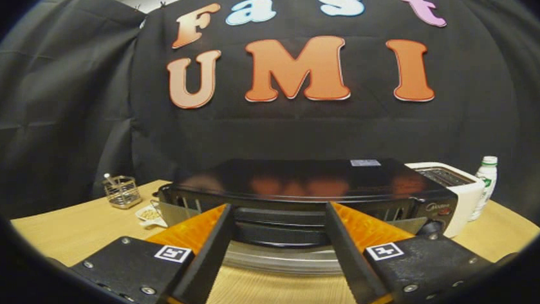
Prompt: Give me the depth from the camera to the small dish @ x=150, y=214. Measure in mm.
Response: Its depth is about 520 millimeters.

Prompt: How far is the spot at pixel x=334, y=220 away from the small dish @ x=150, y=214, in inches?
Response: It comes to 23.1 inches.

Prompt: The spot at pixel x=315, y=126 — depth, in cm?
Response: I'd estimate 68.7 centimeters.

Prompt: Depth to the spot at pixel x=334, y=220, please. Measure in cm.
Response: The spot at pixel x=334, y=220 sits about 12.5 centimeters away.

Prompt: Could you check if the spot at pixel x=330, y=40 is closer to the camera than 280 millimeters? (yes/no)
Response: no

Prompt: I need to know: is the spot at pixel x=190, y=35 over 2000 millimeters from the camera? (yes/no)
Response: no

